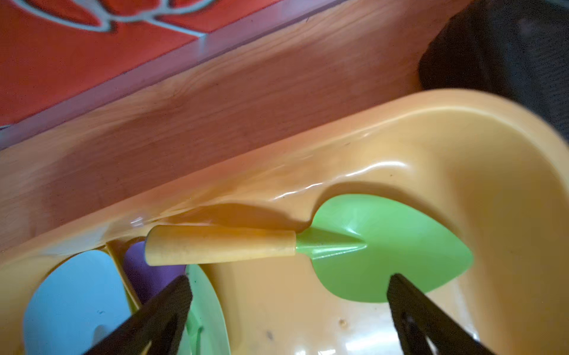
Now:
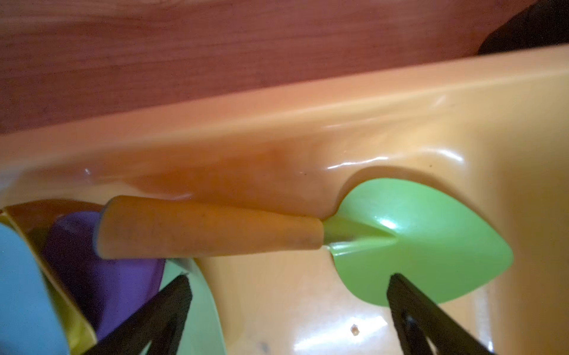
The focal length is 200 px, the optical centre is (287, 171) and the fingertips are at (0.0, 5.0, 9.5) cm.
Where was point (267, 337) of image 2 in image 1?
[270, 328]
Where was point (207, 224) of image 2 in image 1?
[207, 240]
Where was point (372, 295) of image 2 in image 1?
[350, 292]
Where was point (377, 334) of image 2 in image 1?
[362, 327]
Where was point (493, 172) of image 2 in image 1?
[444, 175]
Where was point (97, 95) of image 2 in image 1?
[144, 164]
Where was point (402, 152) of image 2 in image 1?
[360, 169]
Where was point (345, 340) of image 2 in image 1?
[334, 332]
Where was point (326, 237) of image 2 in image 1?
[303, 245]
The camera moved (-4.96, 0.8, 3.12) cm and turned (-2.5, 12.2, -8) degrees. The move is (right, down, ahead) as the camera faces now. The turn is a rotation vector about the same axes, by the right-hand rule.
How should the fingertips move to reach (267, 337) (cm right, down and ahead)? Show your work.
Same point in image 1: (270, 328)
Lens distortion: small
Without the rotation = (270, 328) rotated by (2.5, -12.2, 8) degrees = (205, 315)
Disparity in x = 205 - 267 = -62 px
Pixels from centre = 205 - 287 = -82 px
Depth = (focal length * move right - pixels from centre * move ahead) / disparity = (200 * (-4.96) - (-82) * 3.12) / (-62) = (-992 - (-255.84)) / (-62) = -736.16 / (-62) = 11.9 cm
Right of the camera: about -1.2 cm
Down from the camera: about 9.3 cm
From the fingertips = (right, down, depth) - fingertips = (-1.2, 9.3, 11.9) - (0.0, 5.0, 9.5) = (-1.2, 4.3, 2.4) cm
Between the fingers? no
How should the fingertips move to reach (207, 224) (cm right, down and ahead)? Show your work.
Same point in image 1: (207, 240)
Lens distortion: small
Without the rotation = (207, 240) rotated by (2.5, -12.2, 8) degrees = (144, 222)
Disparity in x = 144 - 207 = -63 px
Pixels from centre = 144 - 287 = -143 px
Depth = (focal length * move right - pixels from centre * move ahead) / disparity = (200 * (-4.96) - (-143) * 3.12) / (-63) = (-992 - (-446.16)) / (-63) = -545.84 / (-63) = 8.7 cm
Right of the camera: about -3.5 cm
Down from the camera: about 2.1 cm
From the fingertips = (right, down, depth) - fingertips = (-3.5, 2.1, 8.7) - (0.0, 5.0, 9.5) = (-3.5, -2.9, -0.8) cm
Between the fingers? no
